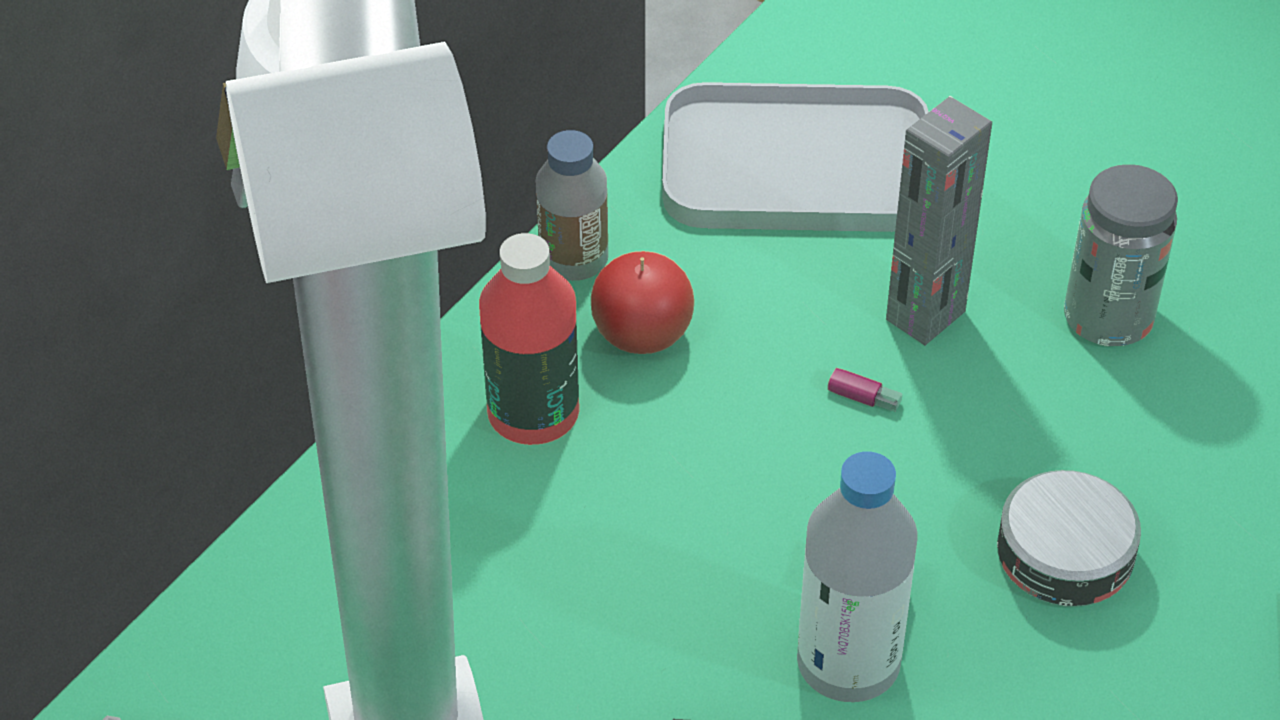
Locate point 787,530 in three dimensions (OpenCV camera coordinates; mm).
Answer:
(93, 107, 1551)

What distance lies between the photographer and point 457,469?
5.196ft

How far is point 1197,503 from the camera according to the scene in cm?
156.4

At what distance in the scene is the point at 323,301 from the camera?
0.898 meters

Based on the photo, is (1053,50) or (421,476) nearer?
(421,476)

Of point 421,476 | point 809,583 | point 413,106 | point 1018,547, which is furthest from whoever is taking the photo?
point 1018,547

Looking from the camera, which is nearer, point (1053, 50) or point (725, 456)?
point (725, 456)

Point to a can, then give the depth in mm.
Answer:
(1068, 538), 1502 mm

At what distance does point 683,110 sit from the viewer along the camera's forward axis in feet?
5.905

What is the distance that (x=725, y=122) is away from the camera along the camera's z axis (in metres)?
1.791

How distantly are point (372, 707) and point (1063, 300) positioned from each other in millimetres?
654

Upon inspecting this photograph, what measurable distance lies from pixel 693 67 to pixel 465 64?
98.2 cm

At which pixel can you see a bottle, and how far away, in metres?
(529, 345), 1.524 metres

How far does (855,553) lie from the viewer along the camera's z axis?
136.7cm

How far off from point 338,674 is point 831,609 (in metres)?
0.303

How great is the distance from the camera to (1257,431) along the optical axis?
5.257 ft

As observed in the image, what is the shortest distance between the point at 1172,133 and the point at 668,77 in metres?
1.356

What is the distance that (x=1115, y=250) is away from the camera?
1578 mm

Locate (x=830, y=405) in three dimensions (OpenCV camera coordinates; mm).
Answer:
(125, 30, 1618)
